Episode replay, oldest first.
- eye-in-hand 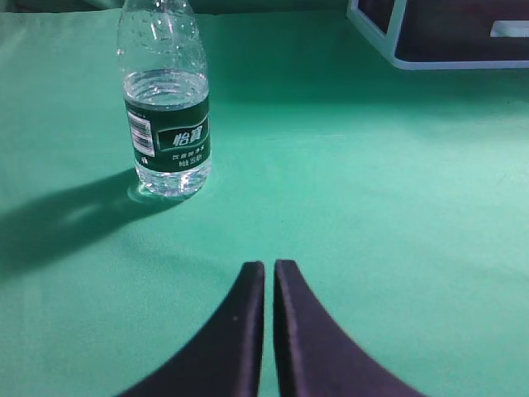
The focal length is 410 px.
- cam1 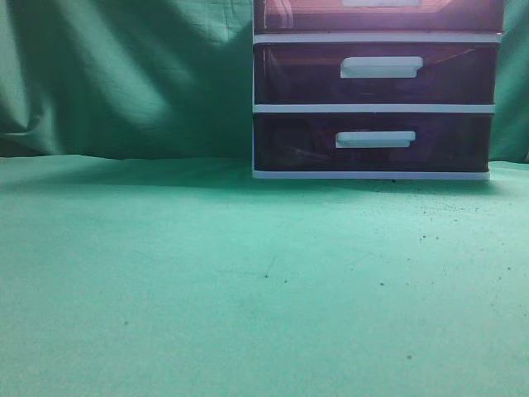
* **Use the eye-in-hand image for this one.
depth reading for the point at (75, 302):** 25 cm
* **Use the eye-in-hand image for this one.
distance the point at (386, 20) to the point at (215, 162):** 37 cm
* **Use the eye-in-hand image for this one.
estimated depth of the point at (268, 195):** 34 cm
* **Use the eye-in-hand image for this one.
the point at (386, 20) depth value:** 59 cm
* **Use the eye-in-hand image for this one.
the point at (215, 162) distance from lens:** 37 cm
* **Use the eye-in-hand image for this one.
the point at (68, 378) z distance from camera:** 22 cm
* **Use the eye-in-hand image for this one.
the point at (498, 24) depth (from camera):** 53 cm
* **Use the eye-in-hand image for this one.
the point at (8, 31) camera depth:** 57 cm
